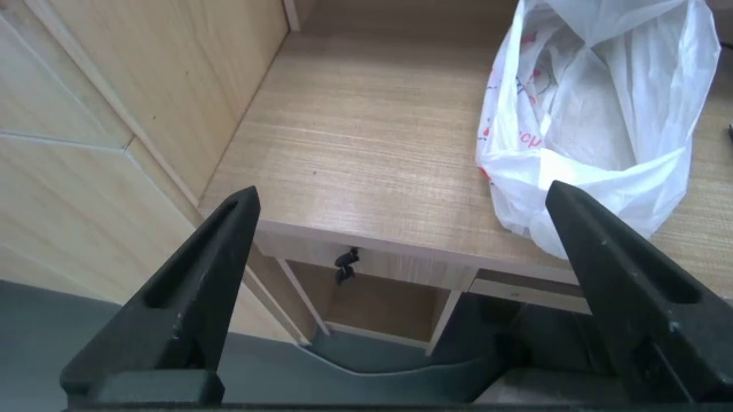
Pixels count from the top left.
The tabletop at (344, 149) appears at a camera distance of forty-four centimetres.
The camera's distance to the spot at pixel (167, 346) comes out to seven centimetres.
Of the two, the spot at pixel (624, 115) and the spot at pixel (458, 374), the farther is the spot at pixel (458, 374).
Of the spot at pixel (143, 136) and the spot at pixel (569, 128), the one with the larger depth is the spot at pixel (569, 128).
